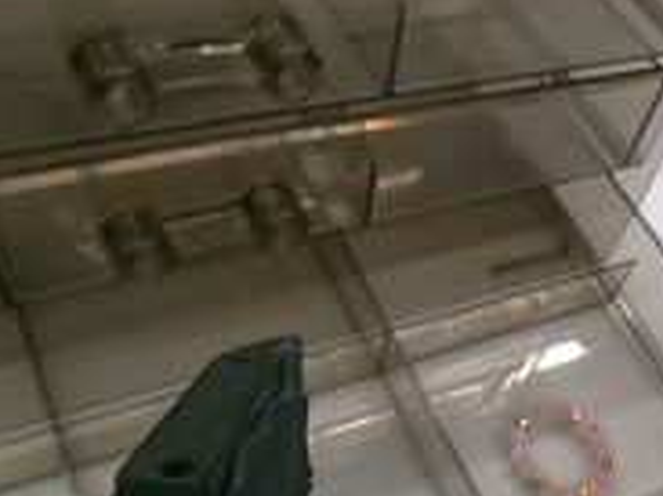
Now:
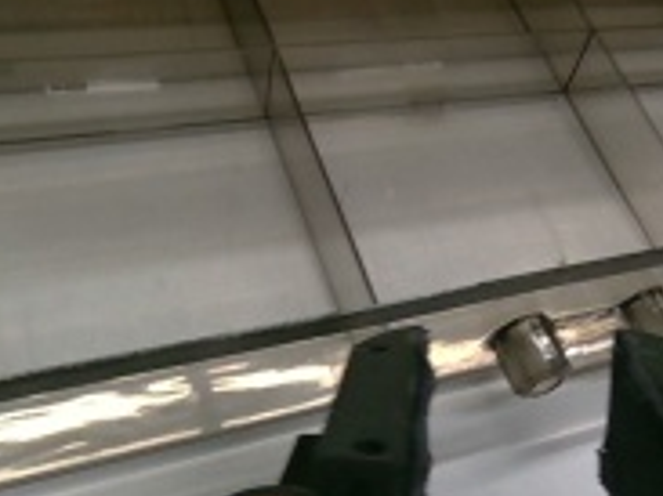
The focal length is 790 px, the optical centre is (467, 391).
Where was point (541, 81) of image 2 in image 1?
[357, 360]
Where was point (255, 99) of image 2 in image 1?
[54, 442]
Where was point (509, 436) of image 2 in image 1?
out of view
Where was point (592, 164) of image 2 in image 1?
[406, 450]
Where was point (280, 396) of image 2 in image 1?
out of view
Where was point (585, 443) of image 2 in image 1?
out of view
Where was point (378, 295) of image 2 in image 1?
out of view
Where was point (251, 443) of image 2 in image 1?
out of view
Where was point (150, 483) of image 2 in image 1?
out of view
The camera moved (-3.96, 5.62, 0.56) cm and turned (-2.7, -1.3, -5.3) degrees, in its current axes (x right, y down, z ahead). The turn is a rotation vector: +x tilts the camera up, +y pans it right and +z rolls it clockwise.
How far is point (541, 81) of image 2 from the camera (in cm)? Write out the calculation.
In image 1: (357, 360)
Lens distortion: small
With the camera's turn undone = (357, 360) rotated by (2.7, 1.3, 5.3) degrees = (380, 314)
Parallax in y = 314 - 81 = 233 px
Pixels from centre = 314 - 391 = -77 px
Depth = (focal length * move down - pixels from centre * move ahead) / parallax = (790 * 5.62 - (-77) * 0.56) / 233 = (4439.8 - (-43.12)) / 233 = 4482.92 / 233 = 19.2 cm
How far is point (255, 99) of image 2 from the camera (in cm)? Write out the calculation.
In image 1: (54, 442)
Lens distortion: small
With the camera's turn undone = (54, 442) rotated by (2.7, 1.3, 5.3) degrees = (76, 367)
Parallax in y = 367 - 99 = 268 px
Pixels from centre = 367 - 391 = -24 px
Depth = (focal length * move down - pixels from centre * move ahead) / parallax = (790 * 5.62 - (-24) * 0.56) / 268 = (4439.8 - (-13.44)) / 268 = 4453.24 / 268 = 16.6 cm
